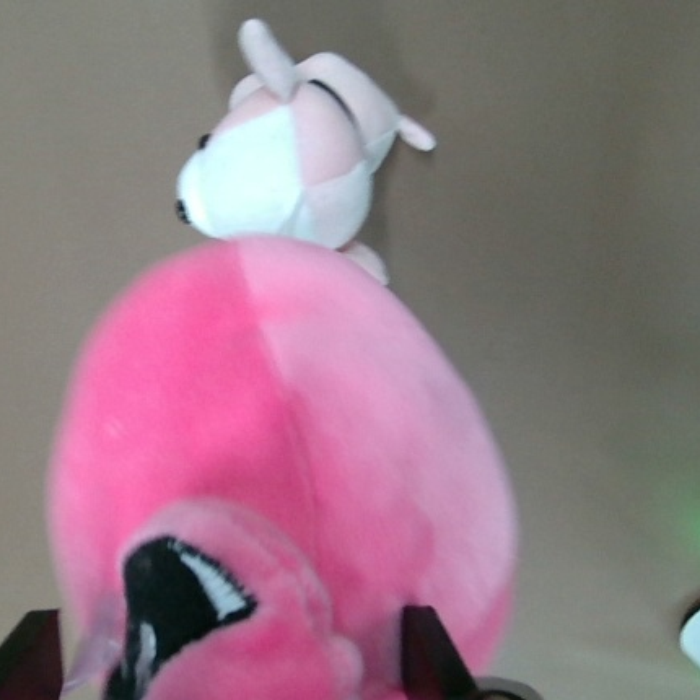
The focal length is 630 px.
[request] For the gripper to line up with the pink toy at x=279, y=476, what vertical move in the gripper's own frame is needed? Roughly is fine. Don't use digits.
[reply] forty-two millimetres up
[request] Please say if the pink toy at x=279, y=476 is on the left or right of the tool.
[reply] right
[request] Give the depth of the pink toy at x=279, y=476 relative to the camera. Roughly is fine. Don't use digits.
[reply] one hundred forty-nine millimetres
